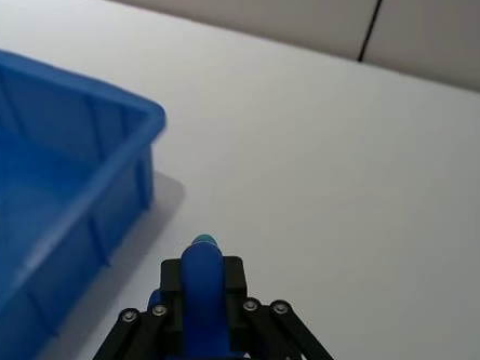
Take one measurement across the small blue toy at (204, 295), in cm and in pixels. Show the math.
True size ≈ 1.5 cm
Endpoints: (184, 297), (225, 295)
Size in the image = √((225 - 184)² + (297 - 295)²) = 41 px
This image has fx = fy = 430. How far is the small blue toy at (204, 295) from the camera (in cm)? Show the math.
Distance from the camera = focal length · true size / size in the image = 430 · 1.5 / 41 = 15.7 cm
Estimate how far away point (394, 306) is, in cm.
23.9
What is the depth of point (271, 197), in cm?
29.3
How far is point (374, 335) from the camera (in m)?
0.227
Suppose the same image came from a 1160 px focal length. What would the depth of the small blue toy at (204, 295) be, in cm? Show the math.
Distance from the camera = focal length · true size / size in the image = 1160 · 1.5 / 41 = 42.4 cm
